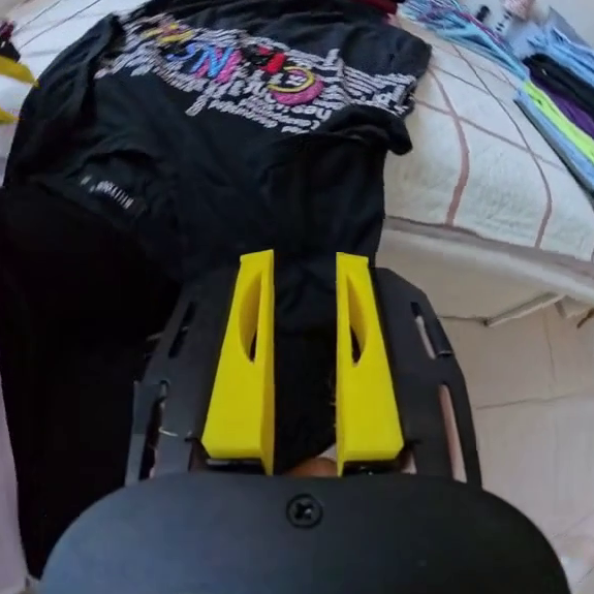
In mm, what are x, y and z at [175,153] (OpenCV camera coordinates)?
(-117, -135, 241)

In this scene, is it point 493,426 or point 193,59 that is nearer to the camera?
point 193,59

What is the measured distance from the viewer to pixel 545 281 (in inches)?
18.66

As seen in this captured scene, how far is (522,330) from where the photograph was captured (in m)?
1.01

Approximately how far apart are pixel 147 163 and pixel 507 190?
1.560 ft

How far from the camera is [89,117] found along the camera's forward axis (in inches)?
9.53

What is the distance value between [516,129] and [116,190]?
0.67 m

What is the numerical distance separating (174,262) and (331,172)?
16.3 cm

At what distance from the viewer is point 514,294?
716mm

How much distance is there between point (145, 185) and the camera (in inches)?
9.07

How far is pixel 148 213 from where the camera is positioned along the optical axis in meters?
0.23

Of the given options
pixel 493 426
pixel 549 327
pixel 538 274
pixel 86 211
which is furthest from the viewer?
pixel 549 327

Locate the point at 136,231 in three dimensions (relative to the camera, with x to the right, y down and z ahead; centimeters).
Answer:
(-14.1, -5.6, 22.8)

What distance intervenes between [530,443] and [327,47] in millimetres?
1421

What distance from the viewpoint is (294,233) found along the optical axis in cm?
23.7

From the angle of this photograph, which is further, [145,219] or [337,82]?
[337,82]

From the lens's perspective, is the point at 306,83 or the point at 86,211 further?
the point at 306,83

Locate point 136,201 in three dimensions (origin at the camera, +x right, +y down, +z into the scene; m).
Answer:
(-0.142, -0.083, 0.226)

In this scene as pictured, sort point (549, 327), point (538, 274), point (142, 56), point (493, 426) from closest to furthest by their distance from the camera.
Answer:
point (142, 56) → point (538, 274) → point (493, 426) → point (549, 327)

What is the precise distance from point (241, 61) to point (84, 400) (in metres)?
0.40

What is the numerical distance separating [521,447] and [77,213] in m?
1.41

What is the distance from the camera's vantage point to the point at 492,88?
502 mm

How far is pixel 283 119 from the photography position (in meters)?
0.28
